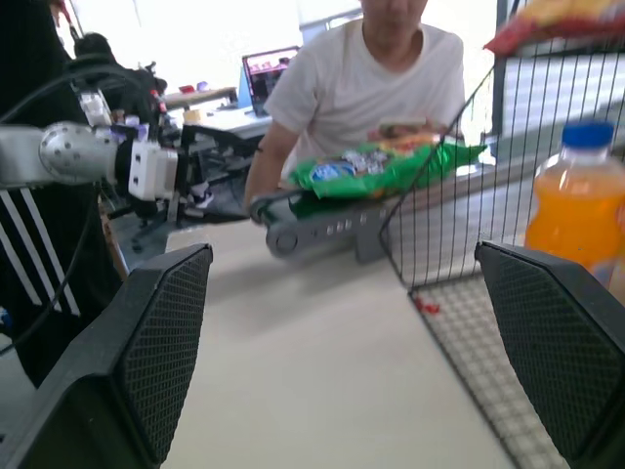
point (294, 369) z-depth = 313 millimetres
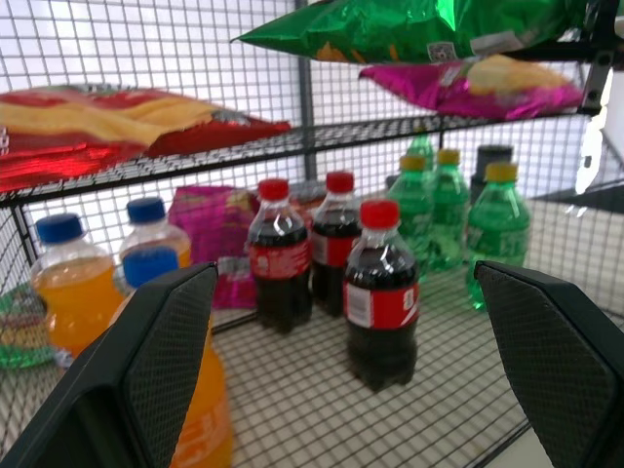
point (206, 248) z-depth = 460 millimetres
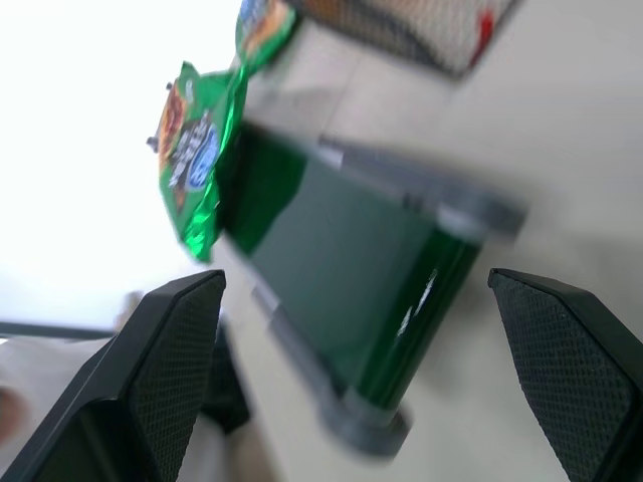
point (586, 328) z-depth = 67 millimetres
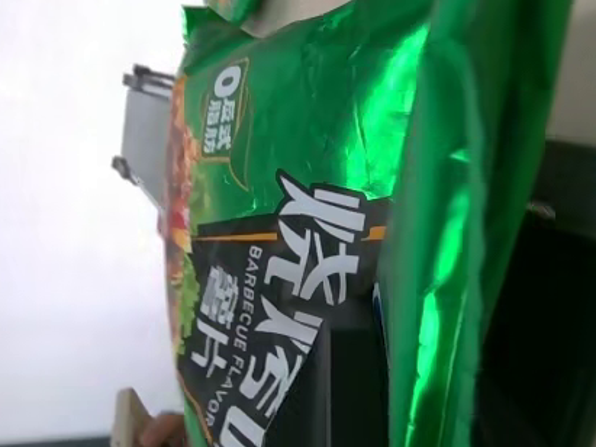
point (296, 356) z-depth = 111 millimetres
